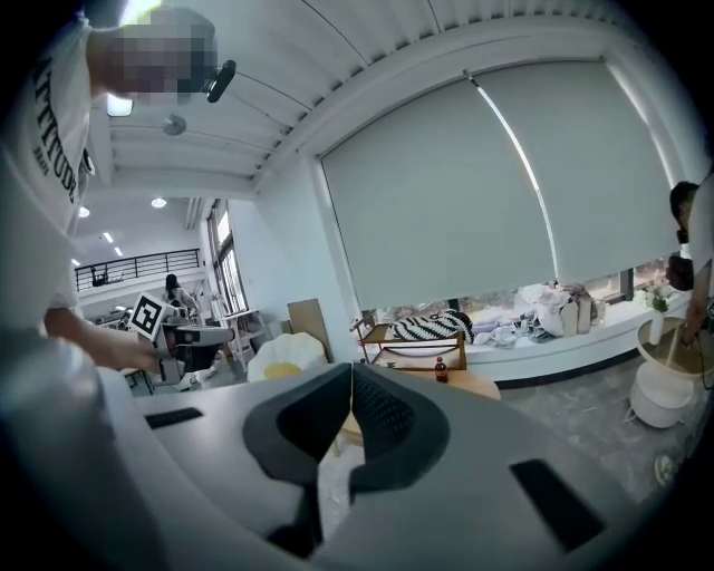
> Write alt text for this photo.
A fisheye view over a gripper's dark jaws shows people in a bright white room with large window blinds.
> Now determine: the spot at column 438, row 359 or the surface at column 392, row 277, which is farther from the camera? Return JSON.
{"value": "surface at column 392, row 277"}
> Could you estimate how far the surface at column 411, row 238 is from the camera? [m] Return JSON.
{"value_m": 1.31}
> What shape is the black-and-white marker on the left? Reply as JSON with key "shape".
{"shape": "square"}
> how far between the surface at column 392, row 277 and the surface at column 388, row 263
[m] Return JSON.
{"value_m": 0.12}
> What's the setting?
a bright indoor room
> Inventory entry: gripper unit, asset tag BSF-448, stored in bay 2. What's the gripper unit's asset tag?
The gripper unit's asset tag is BSF-448.
> How long would a straight line from the surface at column 411, row 238 to the spot at column 438, row 359 be? [m] Return JSON.
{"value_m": 0.93}
